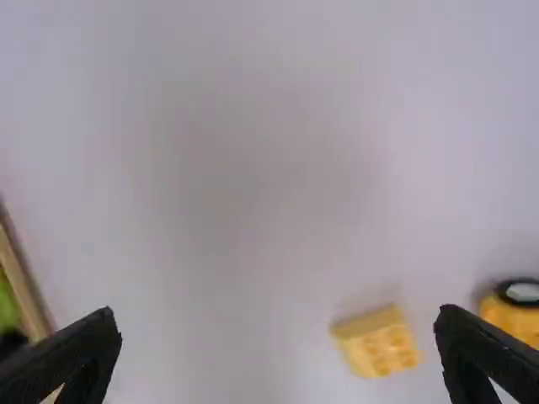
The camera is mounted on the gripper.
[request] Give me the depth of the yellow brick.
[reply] roughly 0.197 m
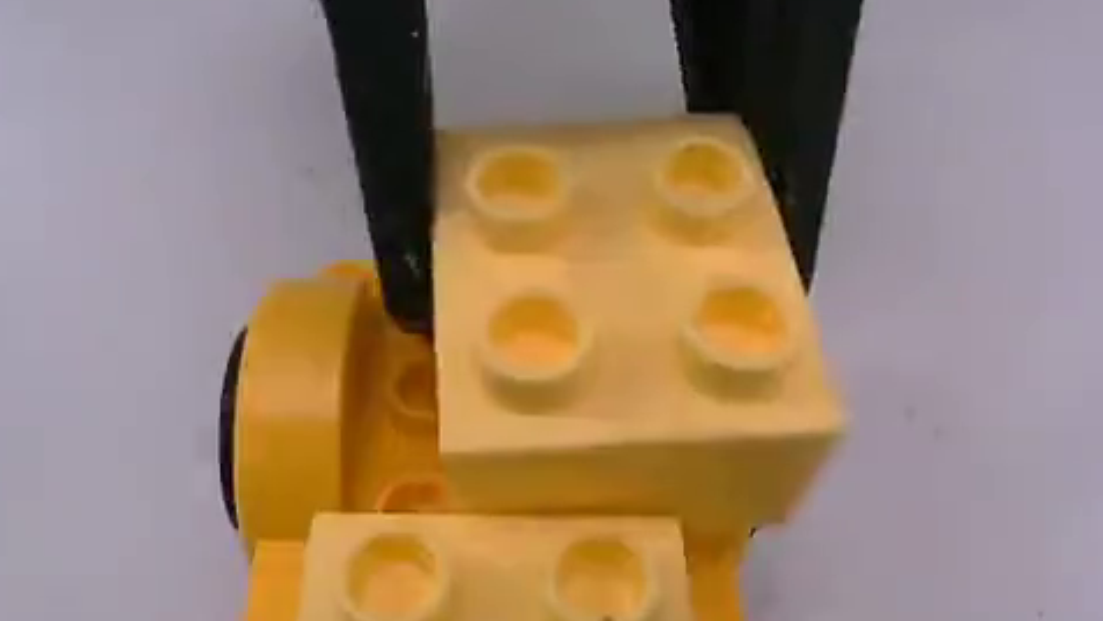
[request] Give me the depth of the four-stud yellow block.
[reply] roughly 0.082 m
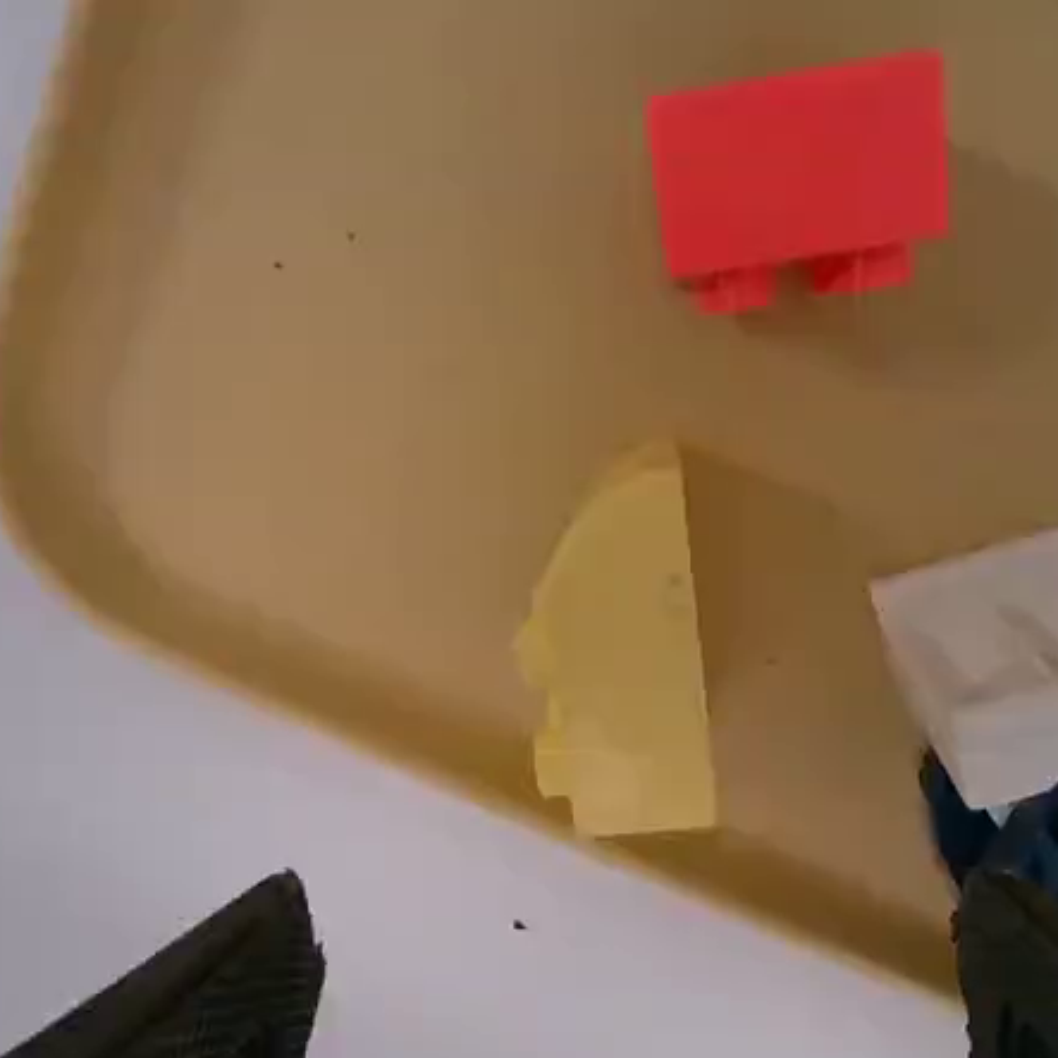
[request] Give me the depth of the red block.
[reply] roughly 0.106 m
